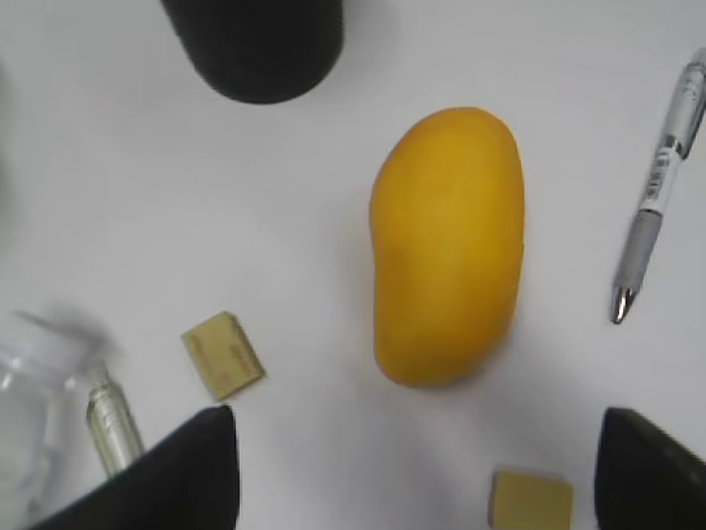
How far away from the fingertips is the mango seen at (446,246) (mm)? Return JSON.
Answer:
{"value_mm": 125}
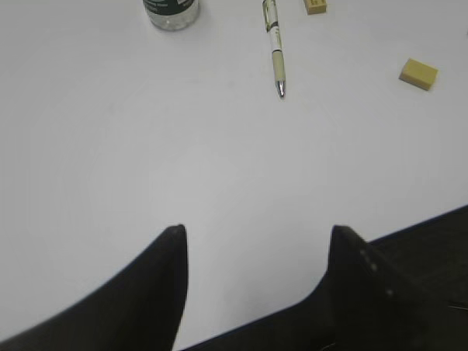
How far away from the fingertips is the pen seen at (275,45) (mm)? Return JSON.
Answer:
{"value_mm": 324}
